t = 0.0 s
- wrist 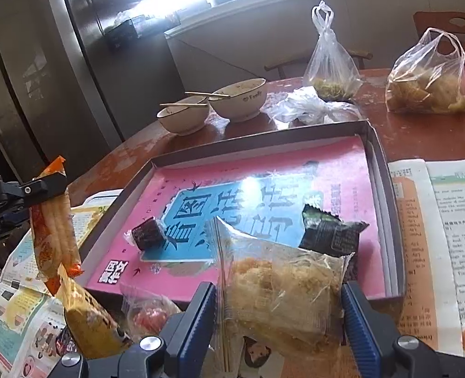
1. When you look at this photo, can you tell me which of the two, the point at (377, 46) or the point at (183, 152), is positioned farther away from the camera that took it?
the point at (377, 46)
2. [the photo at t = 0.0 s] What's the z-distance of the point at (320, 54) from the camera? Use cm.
46.0 centimetres
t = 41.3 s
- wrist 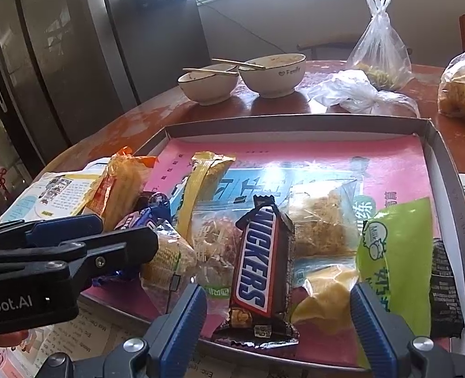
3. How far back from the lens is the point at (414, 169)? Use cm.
20.0 centimetres
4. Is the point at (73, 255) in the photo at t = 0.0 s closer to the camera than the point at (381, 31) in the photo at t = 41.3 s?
yes
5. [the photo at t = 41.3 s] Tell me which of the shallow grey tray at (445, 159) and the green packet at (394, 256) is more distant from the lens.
the shallow grey tray
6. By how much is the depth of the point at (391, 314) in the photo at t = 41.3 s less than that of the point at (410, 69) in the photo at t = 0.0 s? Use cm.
26.0 centimetres
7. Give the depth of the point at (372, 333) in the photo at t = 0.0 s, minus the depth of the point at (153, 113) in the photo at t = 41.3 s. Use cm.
-49.4 centimetres
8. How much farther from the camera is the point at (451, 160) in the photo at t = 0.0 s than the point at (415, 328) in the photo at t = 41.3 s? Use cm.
15.6 centimetres
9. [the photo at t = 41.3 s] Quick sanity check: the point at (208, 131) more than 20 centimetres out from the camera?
yes
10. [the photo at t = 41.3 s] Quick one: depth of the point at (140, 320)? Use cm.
13.2 centimetres
